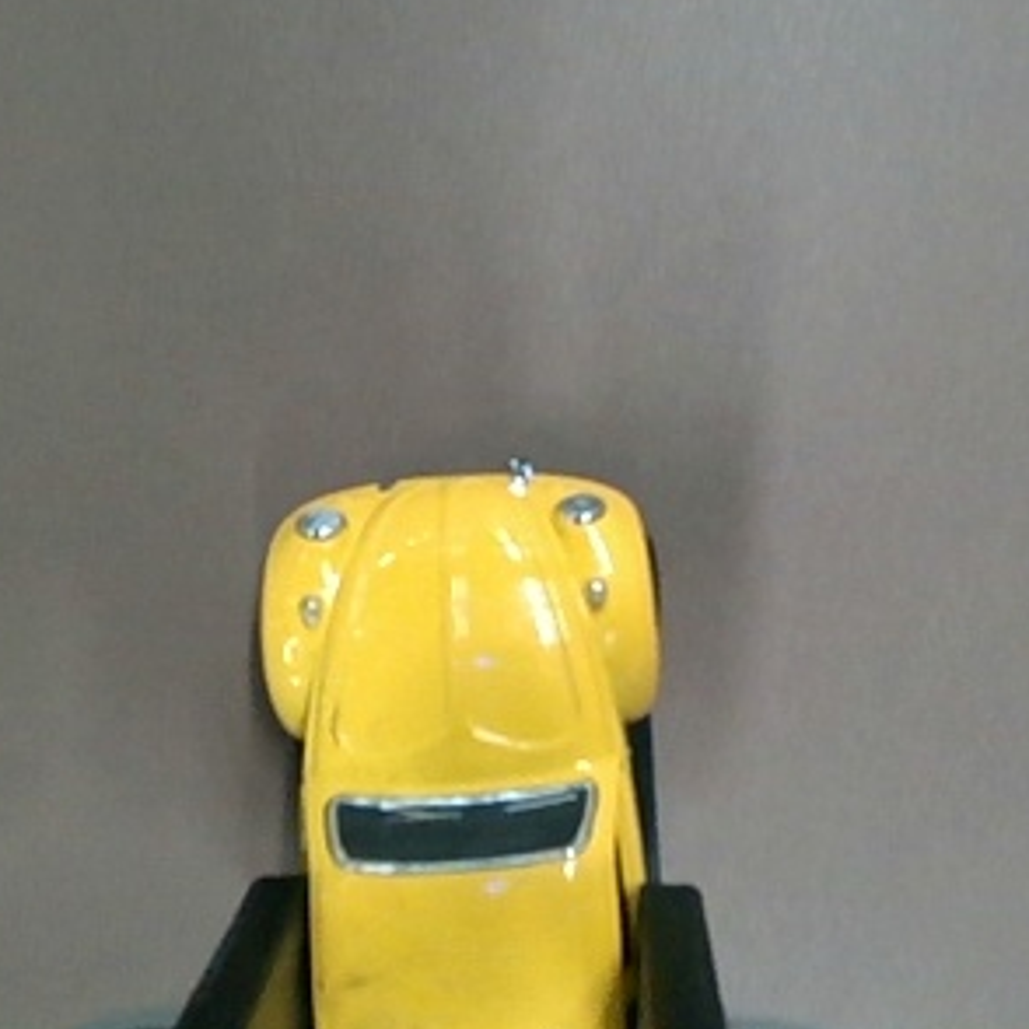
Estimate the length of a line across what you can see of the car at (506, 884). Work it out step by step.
Actual span ≈ 3.6 cm
Opposite edges: (308, 897), (644, 875)
Apparent span = √((644 − 308)² + (897 − 875)²) = 337 px
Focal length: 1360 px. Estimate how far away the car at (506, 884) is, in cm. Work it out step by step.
Depth = focal length × actual span / apparent span = 1360 × 3.6 / 337 = 14.5 cm
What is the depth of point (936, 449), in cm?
18.3
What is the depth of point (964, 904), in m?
0.185
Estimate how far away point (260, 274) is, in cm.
17.7
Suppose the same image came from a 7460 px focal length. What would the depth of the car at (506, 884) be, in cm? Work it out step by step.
Depth = focal length × actual span / apparent span = 7460 × 3.6 / 337 = 79.7 cm
